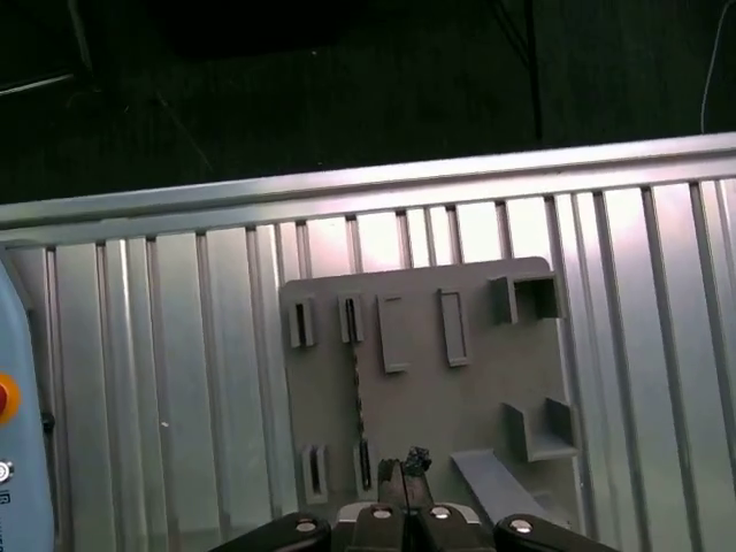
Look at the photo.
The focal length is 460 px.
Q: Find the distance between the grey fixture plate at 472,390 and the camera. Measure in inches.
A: 13.6 inches
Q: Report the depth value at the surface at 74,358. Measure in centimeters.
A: 34.9 centimeters
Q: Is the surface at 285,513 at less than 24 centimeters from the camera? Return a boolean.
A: False
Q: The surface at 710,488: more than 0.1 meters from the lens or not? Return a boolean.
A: True
